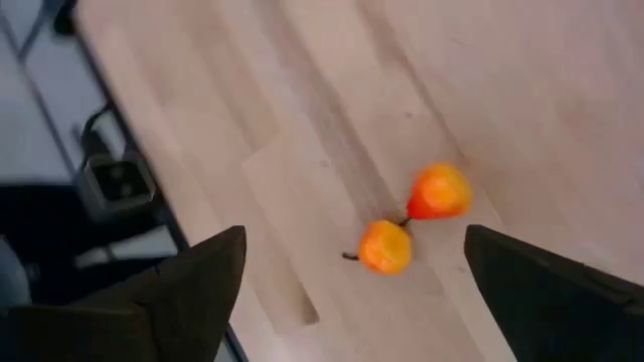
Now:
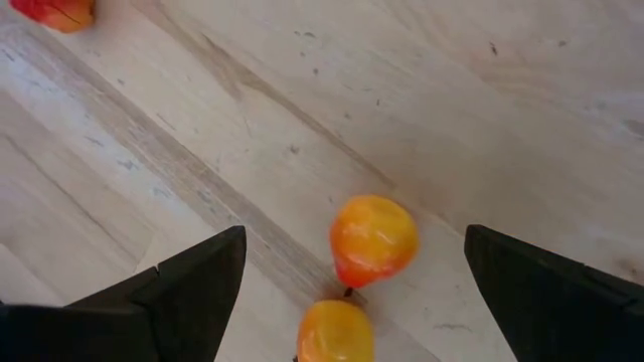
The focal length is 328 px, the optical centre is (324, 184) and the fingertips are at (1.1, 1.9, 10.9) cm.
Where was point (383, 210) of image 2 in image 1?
[456, 177]
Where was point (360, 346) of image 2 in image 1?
[402, 256]
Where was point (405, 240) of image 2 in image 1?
[460, 201]
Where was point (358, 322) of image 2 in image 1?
[403, 243]
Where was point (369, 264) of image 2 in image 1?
[435, 205]
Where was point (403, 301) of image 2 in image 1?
[437, 243]
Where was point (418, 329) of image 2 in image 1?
[440, 267]
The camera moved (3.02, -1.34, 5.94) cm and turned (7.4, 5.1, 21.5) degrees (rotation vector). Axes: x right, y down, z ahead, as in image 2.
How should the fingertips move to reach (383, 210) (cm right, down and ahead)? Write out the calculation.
In image 1: (456, 177)
Lens distortion: small
Corrected for the turn = (456, 177) rotated by (-7.4, -5.1, -21.5) degrees = (420, 177)
Shift in x = 420 - 383 = 37 px
Pixels from centre = 420 - 324 = 96 px
Depth = (focal length * move right - pixels from centre * move ahead) / shift = (328 * 3.02 - 96 * 5.94) / 37 = (990.56 - 570.24) / 37 = 420.32 / 37 = 11.4 cm
Right of the camera = (x - centre x) * depth / focal length = (383 - 324) * 11.4 / 328 = 2.1 cm
Down from the camera = (y - centre y) * depth / focal length = (210 - 184) * 11.4 / 328 = 0.9 cm
From the fingertips = (right, down, depth) - fingertips = (2.1, 0.9, 11.4) - (1.1, 1.9, 10.9) = (1.0, -1.0, 0.5) cm
If I closed now, would that point be between the fingertips? maybe
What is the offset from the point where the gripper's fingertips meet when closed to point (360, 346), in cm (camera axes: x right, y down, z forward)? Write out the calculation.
In image 1: (402, 256)
Lens distortion: small
Corrected for the turn = (402, 256) rotated by (-7.4, -5.1, -21.5) degrees = (403, 270)
Shift in y = 270 - 346 = -76 px
Pixels from centre = 270 - 184 = 86 px
Depth = (focal length * move down - pixels from centre * move ahead) / shift = (328 * (-1.34) - 86 * 5.94) / (-76) = (-439.52 - 510.84) / (-76) = -950.36 / (-76) = 12.5 cm
Right of the camera = (x - centre x) * depth / focal length = (360 - 324) * 12.5 / 328 = 1.4 cm
Down from the camera = (y - centre y) * depth / focal length = (346 - 184) * 12.5 / 328 = 6.2 cm
From the fingertips = (right, down, depth) - fingertips = (1.4, 6.2, 12.5) - (1.1, 1.9, 10.9) = (0.3, 4.3, 1.6) cm
If I closed now, would that point be between the fingertips? no
